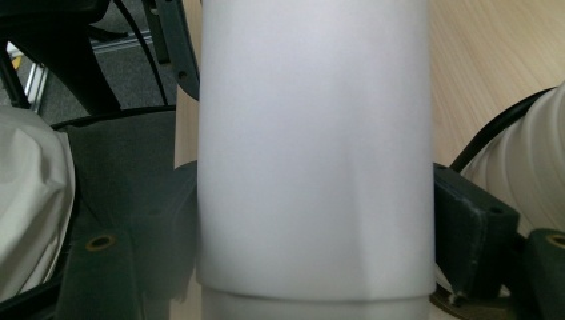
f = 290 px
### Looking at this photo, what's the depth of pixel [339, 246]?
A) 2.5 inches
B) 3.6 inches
A)

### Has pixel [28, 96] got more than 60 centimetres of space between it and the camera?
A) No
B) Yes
B)

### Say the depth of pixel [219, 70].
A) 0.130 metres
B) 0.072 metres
B)

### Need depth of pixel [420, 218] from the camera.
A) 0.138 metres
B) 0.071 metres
B)

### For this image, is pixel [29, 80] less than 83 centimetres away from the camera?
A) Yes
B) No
B)

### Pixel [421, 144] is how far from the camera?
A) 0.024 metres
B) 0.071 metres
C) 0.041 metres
B)

